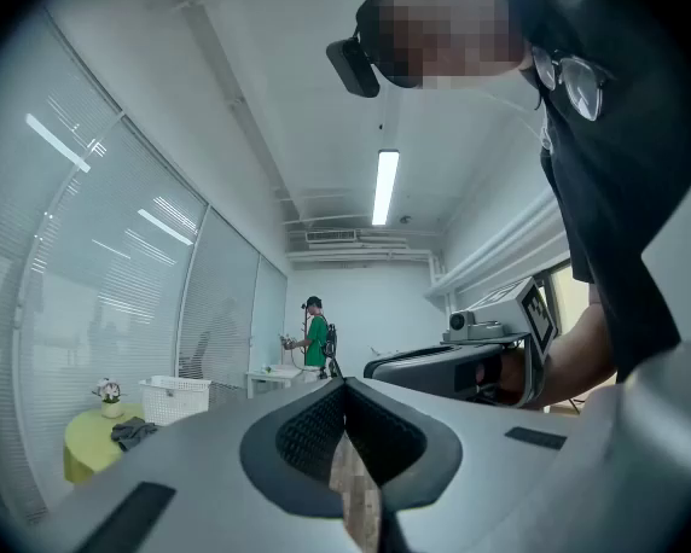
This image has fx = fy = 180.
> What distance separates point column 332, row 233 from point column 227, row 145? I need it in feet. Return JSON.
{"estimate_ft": 6.3}
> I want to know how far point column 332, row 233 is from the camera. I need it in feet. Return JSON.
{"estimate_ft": 9.7}
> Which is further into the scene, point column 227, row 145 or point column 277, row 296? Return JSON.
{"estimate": "point column 277, row 296"}
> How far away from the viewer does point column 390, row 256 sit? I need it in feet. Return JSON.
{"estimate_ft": 10.5}
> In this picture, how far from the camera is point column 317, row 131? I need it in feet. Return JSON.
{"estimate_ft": 5.8}
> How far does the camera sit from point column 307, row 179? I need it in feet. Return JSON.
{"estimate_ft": 8.0}
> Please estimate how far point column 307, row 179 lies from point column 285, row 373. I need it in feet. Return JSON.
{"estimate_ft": 8.6}
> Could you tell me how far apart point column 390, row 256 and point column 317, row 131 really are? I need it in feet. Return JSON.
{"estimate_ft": 7.3}
